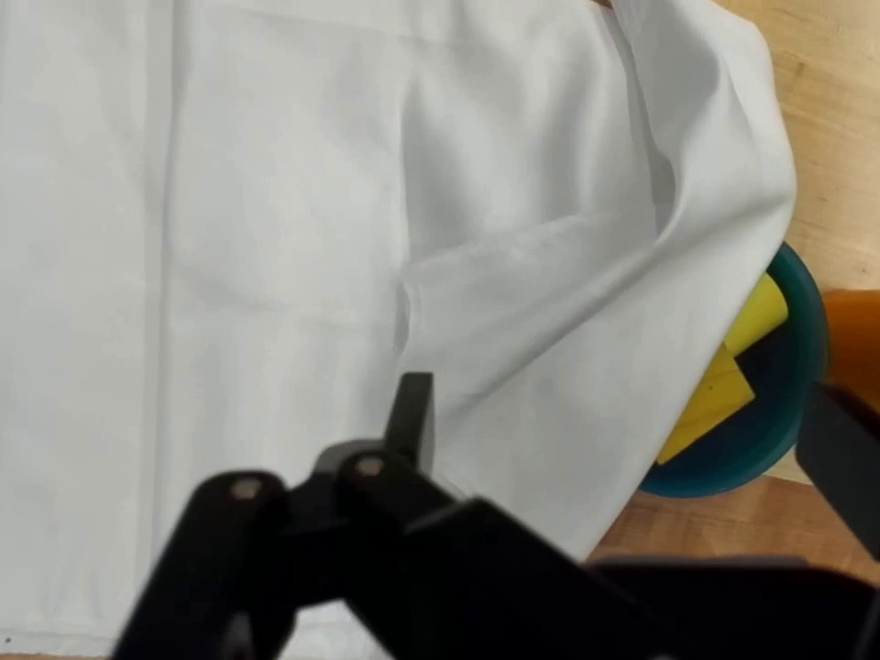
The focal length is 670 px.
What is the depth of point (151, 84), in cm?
28.1
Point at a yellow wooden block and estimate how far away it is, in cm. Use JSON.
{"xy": [723, 392], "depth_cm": 27.2}
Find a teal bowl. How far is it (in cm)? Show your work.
Position in the image: (736, 452)
Edges: (698, 496), (818, 291)
Size in the image = √((818 − 698)² + (496 − 291)²) = 238 px
True size ≈ 10.0 cm
Depth = focal length × true size ÷ size in the image = 670 × 10.0 ÷ 238 = 28.2 cm
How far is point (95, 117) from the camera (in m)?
0.28
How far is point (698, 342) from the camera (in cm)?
25.1
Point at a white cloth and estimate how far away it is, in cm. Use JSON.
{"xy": [271, 200], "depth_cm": 29.3}
